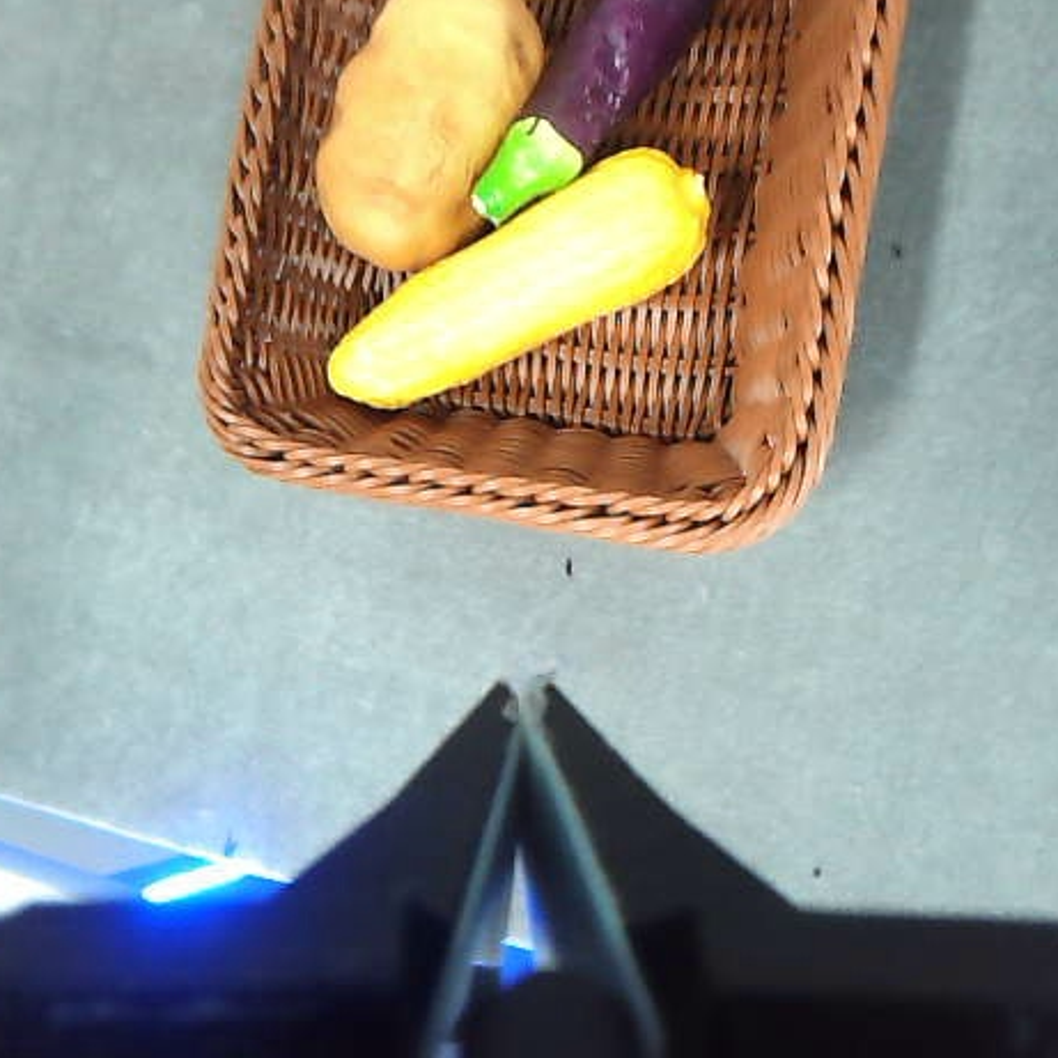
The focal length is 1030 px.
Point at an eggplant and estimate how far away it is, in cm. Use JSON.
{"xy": [652, 3], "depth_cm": 29.8}
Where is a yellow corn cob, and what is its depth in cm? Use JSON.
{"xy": [618, 232], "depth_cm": 30.3}
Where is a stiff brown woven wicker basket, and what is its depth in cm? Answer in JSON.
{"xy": [673, 425], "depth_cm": 34.4}
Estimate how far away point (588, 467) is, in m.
0.31
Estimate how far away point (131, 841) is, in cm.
39.2
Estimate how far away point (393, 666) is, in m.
0.37
